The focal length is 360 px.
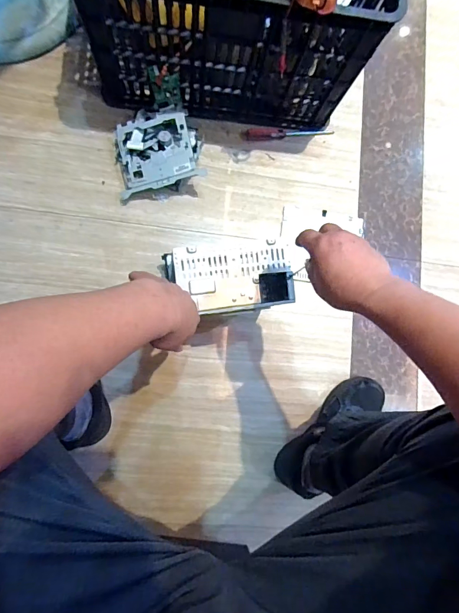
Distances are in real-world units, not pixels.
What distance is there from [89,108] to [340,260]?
0.663 meters

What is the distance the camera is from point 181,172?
697 mm

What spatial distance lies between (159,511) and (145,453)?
11.1cm

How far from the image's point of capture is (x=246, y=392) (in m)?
0.714

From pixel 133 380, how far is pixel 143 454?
0.453 feet

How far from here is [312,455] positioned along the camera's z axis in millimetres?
607

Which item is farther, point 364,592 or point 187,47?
point 187,47

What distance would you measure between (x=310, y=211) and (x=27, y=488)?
2.265 ft

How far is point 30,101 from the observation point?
74.0cm

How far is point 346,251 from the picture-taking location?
0.377 m

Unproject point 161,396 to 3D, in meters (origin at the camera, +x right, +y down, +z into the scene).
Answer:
(-0.130, 0.173, 0.695)

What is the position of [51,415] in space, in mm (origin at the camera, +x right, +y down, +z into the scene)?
(-109, 66, 220)

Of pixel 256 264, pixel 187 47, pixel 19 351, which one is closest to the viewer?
pixel 19 351

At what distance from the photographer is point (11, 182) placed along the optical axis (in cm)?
71.0

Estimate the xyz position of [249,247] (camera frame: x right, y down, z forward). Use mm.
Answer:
(31, -88, 543)

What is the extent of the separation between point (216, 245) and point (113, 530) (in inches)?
14.72

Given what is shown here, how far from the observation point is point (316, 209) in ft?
2.552

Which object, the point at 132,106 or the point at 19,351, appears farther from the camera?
the point at 132,106

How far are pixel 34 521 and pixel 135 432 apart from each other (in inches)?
16.09

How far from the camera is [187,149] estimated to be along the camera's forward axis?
70.2cm

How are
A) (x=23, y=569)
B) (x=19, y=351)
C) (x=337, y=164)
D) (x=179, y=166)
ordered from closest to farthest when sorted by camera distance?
1. (x=19, y=351)
2. (x=23, y=569)
3. (x=179, y=166)
4. (x=337, y=164)

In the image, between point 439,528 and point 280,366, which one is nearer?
point 439,528

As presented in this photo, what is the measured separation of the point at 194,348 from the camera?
70.8cm
